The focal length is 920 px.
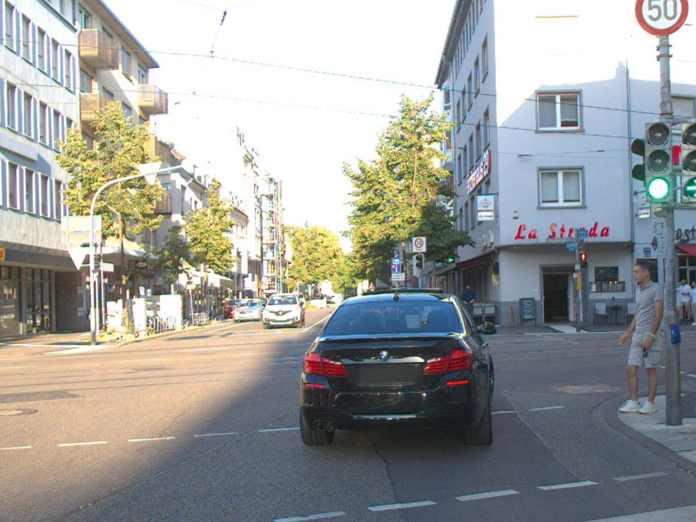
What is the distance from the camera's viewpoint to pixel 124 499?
275 inches

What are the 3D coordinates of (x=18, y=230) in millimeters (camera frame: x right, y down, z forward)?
(-13301, -1176, 38045)

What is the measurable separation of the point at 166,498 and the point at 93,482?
94 centimetres

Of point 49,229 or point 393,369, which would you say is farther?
point 49,229

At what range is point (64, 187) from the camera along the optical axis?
44.0m

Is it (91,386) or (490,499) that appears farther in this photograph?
(91,386)

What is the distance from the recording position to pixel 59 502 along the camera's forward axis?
22.7ft

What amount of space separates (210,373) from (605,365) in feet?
24.1

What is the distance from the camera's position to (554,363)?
17.3 metres

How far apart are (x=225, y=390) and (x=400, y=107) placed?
29668mm

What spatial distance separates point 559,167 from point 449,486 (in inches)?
1310

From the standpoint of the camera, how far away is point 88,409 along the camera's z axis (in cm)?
1221

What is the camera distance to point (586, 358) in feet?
59.8

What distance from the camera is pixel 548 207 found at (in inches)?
1527

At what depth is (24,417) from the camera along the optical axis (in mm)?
11649

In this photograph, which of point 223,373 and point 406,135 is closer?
point 223,373

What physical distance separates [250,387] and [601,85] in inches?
1133

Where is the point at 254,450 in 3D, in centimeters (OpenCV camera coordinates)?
(-90, 174, 893)

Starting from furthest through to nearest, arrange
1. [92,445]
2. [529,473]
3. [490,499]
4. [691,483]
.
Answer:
[92,445] → [529,473] → [691,483] → [490,499]

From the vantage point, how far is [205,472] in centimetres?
792

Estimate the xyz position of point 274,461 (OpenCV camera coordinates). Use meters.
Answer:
(-0.66, 1.74, 8.39)

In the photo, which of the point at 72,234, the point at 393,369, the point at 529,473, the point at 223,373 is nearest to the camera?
the point at 529,473

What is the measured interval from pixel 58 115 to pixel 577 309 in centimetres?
2529
